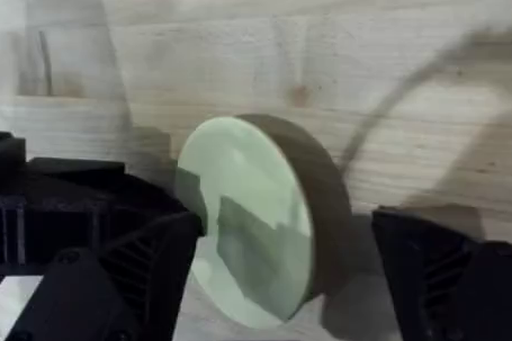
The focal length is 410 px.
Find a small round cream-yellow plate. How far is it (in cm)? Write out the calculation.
Pixel: (237, 187)
Endpoints: (225, 117), (268, 327)
Apparent size = √((268 - 225)² + (327 - 117)²) = 214 px
True size ≈ 11.2 cm
Depth = focal length · true size / apparent size = 410 · 11.2 / 214 = 21.5 cm
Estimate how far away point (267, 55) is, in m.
0.218
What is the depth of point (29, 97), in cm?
31.2
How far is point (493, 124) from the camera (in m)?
0.177
